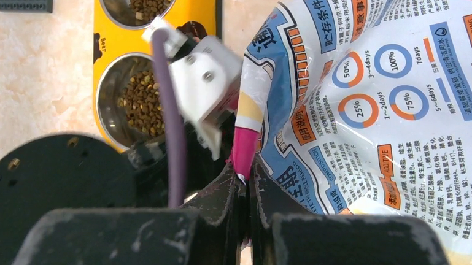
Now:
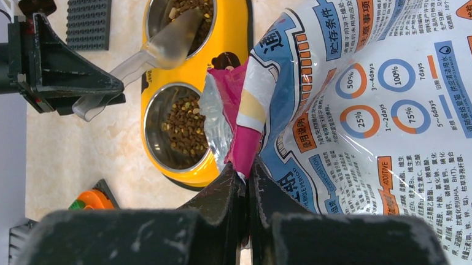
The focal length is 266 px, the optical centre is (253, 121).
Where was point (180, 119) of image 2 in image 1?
[139, 94]
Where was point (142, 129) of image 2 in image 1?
[95, 104]
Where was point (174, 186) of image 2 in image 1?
hidden
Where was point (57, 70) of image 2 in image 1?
out of view
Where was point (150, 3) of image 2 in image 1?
out of view
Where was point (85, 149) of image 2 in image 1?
[25, 127]
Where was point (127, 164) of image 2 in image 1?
hidden
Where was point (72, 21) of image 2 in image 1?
out of view
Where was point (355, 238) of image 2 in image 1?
on the gripper
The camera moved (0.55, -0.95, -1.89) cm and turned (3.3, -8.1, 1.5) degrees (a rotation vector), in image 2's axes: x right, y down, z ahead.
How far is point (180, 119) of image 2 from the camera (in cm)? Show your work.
In image 1: (139, 94)
Lens distortion: small
Without the rotation = (139, 94) rotated by (-3.3, 8.1, -1.5) degrees = (181, 113)
Shift in y = 113 - 119 = -6 px, too small to triangulate
Depth ≈ 42.9 cm
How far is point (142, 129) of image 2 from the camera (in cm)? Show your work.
In image 1: (95, 104)
Lens distortion: small
Without the rotation = (95, 104) rotated by (-3.3, 8.1, -1.5) degrees = (142, 123)
Shift in y = 123 - 129 = -6 px, too small to triangulate
Depth ≈ 43.8 cm
